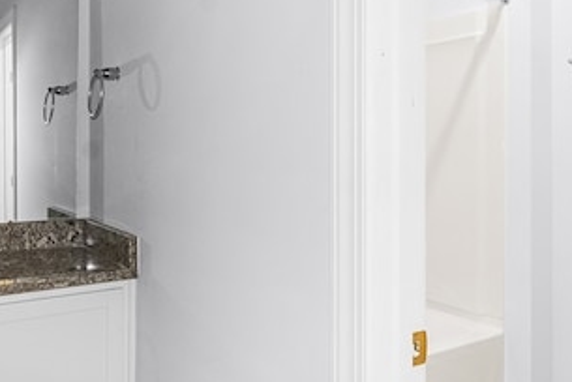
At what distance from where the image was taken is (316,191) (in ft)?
3.51

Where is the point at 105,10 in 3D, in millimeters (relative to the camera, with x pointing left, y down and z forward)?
(622, -622, 2063)

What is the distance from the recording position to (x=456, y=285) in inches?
109

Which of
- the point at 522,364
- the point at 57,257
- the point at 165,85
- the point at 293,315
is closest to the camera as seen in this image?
the point at 293,315

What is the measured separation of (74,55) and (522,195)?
1843mm

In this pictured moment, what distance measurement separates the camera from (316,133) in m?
1.06

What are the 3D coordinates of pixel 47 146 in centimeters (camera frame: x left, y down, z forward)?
(86, -16, 215)

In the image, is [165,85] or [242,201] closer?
[242,201]

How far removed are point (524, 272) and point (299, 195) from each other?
1.71 m

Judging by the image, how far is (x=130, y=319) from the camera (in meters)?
1.84

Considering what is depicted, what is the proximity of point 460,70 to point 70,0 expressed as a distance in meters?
1.66

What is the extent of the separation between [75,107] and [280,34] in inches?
51.1

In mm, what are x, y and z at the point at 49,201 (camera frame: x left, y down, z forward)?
(858, 37, 2163)

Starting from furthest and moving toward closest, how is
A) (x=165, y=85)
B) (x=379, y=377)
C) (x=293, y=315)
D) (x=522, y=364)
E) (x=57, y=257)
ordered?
(x=522, y=364)
(x=57, y=257)
(x=165, y=85)
(x=293, y=315)
(x=379, y=377)

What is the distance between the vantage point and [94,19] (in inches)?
85.4

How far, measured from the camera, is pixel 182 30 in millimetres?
1511

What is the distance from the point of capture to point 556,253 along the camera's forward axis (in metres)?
2.58

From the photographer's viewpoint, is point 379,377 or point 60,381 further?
point 60,381

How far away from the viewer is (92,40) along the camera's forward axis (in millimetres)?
2185

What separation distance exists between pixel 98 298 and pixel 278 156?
906 millimetres

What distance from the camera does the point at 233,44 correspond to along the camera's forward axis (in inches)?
50.9

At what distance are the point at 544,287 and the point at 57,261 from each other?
1925 mm

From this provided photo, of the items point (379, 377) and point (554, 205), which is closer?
point (379, 377)
